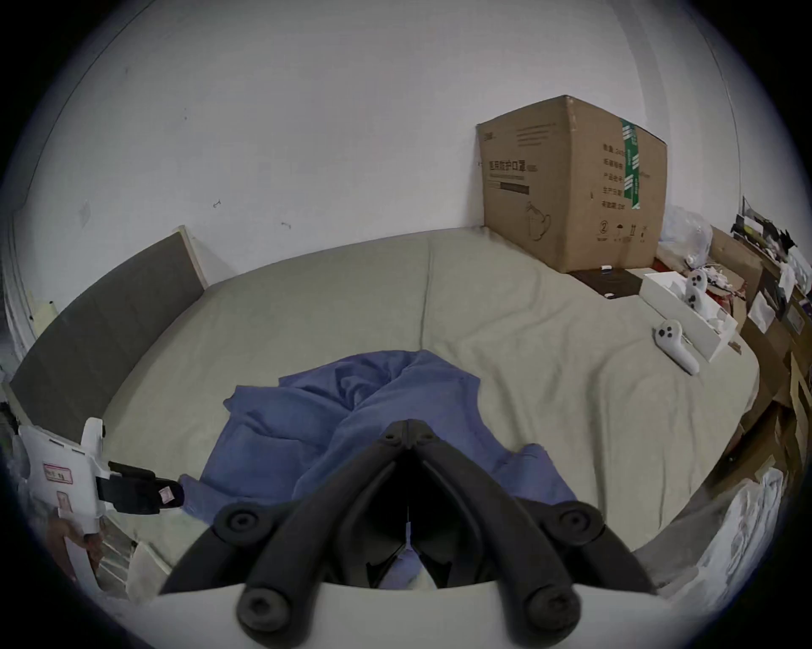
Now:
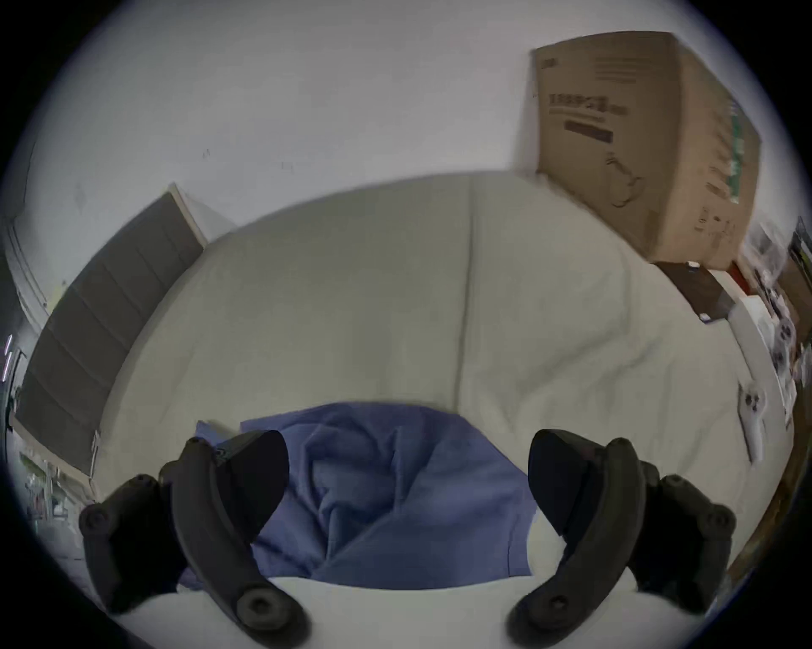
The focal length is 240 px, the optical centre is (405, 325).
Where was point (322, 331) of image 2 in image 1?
[334, 325]
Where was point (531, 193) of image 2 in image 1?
[473, 242]
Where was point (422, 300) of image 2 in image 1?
[397, 305]
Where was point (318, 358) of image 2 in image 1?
[333, 338]
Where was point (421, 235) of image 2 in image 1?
[394, 273]
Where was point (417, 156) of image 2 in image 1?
[389, 220]
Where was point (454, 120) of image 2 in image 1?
[417, 191]
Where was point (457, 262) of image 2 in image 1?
[418, 286]
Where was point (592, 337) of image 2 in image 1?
[505, 313]
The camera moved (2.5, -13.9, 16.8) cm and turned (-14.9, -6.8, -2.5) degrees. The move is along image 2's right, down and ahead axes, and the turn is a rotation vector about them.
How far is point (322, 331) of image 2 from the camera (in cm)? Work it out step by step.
Same point in image 1: (334, 325)
Lens distortion: small
Without the rotation = (334, 325) rotated by (14.9, 6.8, 2.5) degrees = (364, 259)
Parallax in y = 259 - 331 = -72 px
Pixels from centre = 259 - 325 = -66 px
Depth = (focal length · move down - pixels from centre · move ahead) / parallax = (240 · (-13.9) - (-66) · 16.8) / (-72) = (-3336 - (-1108.8)) / (-72) = -2227.2 / (-72) = 30.9 cm
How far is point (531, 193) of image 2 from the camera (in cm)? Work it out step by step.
Same point in image 1: (473, 242)
Lens distortion: too large to triangulate
Estimated depth ≈ 52.1 cm
